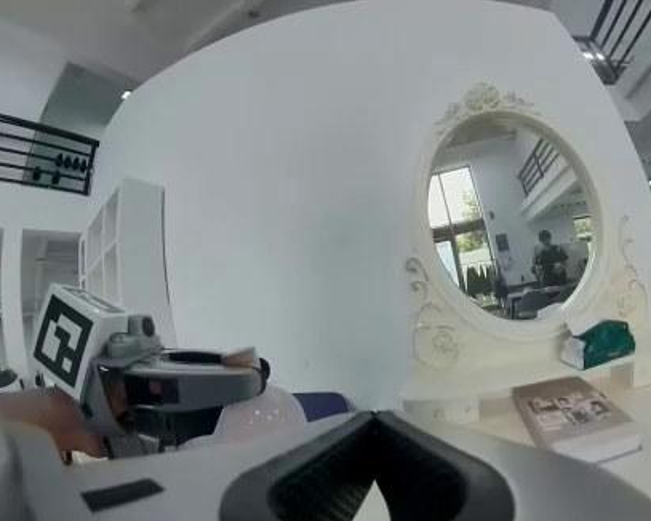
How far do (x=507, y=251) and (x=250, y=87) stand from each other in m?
1.203

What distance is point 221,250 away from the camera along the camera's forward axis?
95.9 cm

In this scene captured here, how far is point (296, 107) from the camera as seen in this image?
2.763 ft

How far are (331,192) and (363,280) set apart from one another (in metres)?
0.287

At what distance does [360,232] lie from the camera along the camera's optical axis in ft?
2.250

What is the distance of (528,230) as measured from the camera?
0.485m

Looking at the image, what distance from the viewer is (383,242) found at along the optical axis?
652 millimetres

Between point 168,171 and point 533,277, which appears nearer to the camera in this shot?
point 533,277

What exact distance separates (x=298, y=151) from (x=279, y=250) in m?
0.342

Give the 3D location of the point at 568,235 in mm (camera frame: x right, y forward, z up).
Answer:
(611, 427, 85)

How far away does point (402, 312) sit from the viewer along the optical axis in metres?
0.610

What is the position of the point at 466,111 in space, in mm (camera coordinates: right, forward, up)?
(351, 528, 415)

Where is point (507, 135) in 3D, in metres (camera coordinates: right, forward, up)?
(0.476, 0.512, 0.366)

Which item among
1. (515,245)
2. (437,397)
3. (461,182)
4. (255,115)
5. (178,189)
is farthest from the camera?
(178,189)

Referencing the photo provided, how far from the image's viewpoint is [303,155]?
2.635 ft

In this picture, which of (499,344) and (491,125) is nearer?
(499,344)

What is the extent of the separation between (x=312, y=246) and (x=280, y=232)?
0.447ft

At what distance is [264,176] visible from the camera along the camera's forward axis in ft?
2.874

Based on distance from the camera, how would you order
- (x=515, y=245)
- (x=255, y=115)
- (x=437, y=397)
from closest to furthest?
(x=437, y=397) < (x=515, y=245) < (x=255, y=115)

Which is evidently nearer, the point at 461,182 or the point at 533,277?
the point at 533,277

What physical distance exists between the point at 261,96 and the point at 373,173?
0.653m

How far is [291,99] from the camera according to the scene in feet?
2.821

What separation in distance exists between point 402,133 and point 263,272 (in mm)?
627
